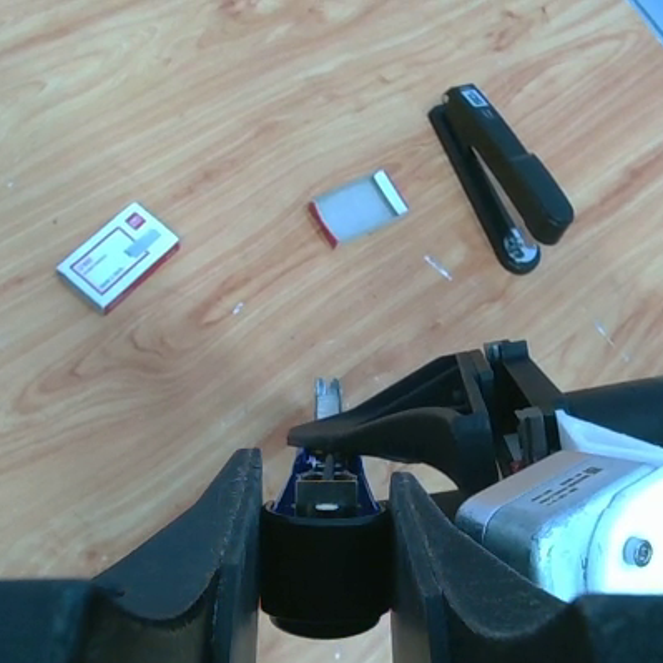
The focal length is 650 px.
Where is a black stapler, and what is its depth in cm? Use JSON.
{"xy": [486, 153], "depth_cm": 48.8}
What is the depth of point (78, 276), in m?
0.398
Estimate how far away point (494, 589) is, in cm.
8.4
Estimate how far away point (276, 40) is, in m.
0.501
